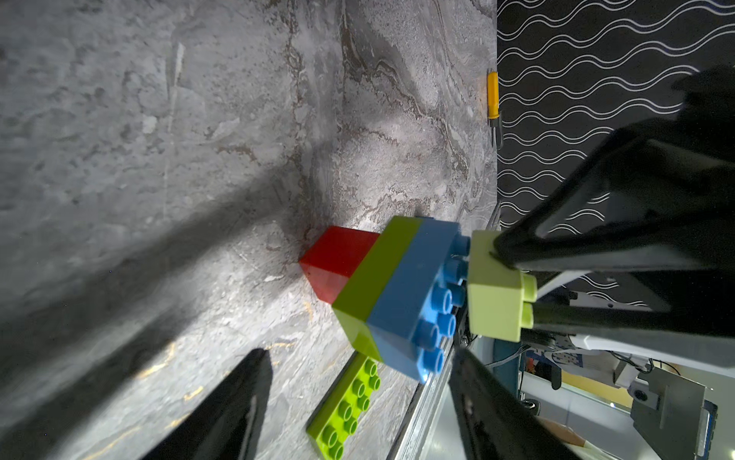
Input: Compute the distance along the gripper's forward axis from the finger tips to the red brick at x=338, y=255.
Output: The red brick at x=338, y=255: 5.5 centimeters.
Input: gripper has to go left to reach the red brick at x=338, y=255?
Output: Yes.
